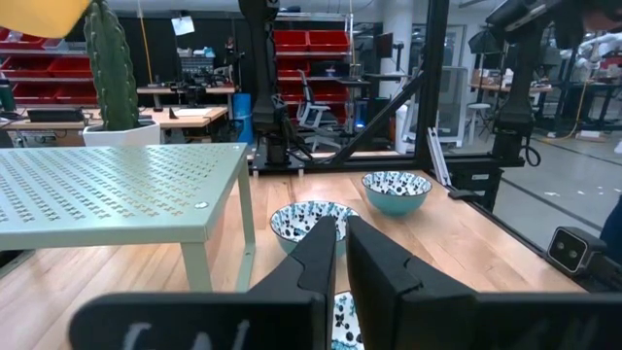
the patterned bowl seen at (398, 199) sideways distance from gripper: 0.122 meters to the right
gripper advance to level with the patterned bowl seen at (398, 199): 0.357 meters
